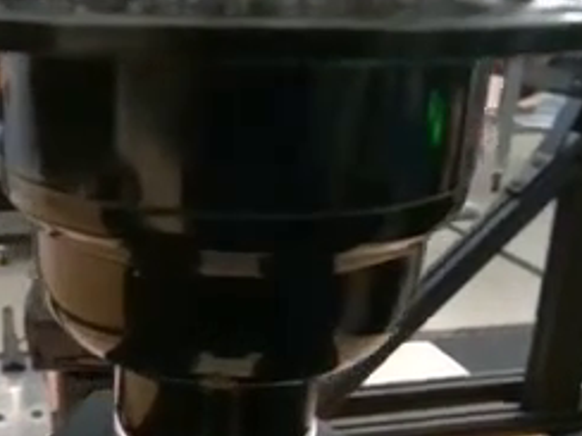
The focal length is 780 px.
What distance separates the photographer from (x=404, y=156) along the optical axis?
65 millimetres

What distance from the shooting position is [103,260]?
0.07 meters

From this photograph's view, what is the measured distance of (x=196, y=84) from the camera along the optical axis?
5.9 centimetres

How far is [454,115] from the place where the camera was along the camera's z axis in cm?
6.7

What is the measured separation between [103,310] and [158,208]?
0.043ft

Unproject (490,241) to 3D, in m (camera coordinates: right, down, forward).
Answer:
(0.120, 0.017, 0.518)

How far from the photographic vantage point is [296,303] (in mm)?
67

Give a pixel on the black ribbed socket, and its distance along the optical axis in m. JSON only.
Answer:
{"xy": [220, 218], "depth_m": 0.061}

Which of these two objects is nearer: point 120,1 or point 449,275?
point 120,1

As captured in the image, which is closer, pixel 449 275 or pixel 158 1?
pixel 158 1

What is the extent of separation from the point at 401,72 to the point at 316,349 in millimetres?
24

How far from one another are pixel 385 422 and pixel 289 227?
476 millimetres

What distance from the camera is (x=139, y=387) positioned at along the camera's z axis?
73 mm

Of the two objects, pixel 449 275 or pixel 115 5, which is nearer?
pixel 115 5

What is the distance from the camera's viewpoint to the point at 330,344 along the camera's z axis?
0.07 m

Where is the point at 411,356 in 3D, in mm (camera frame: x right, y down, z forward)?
(86, 104, 596)

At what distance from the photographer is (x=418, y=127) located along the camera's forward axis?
2.56 inches
